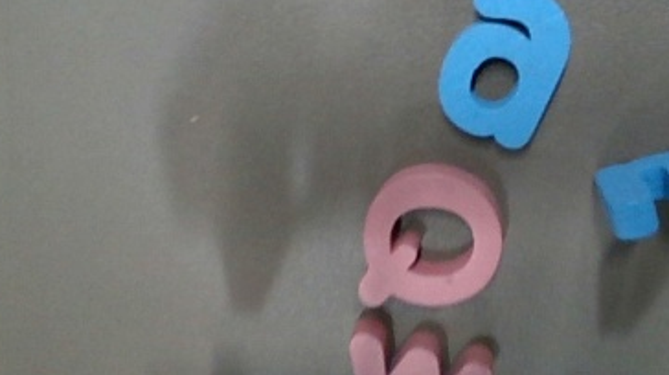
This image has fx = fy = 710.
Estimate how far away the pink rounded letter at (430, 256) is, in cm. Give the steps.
Real size ~ 3.4 cm
Opposite edges: (430, 164), (430, 306)
Size in the image = 306 - 164 = 142 px
Distance from the camera = focal length * real size / size in the image = 710 * 3.4 / 142 = 17.0 cm
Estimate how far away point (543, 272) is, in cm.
16.7
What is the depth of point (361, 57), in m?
0.156
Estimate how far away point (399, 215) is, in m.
0.159
